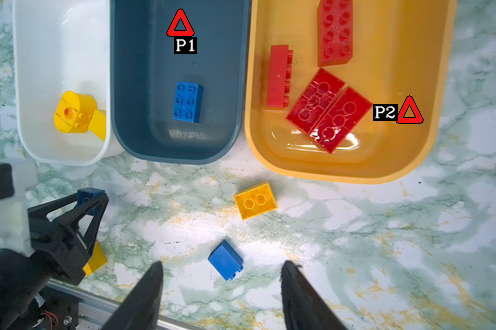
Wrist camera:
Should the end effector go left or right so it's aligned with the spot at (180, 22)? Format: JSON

{"answer": "left"}

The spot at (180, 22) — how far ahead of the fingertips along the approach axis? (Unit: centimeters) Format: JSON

{"answer_cm": 27.8}

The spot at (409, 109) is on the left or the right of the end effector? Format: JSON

{"answer": "right"}

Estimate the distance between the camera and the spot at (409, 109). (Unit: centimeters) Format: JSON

{"answer_cm": 20.5}

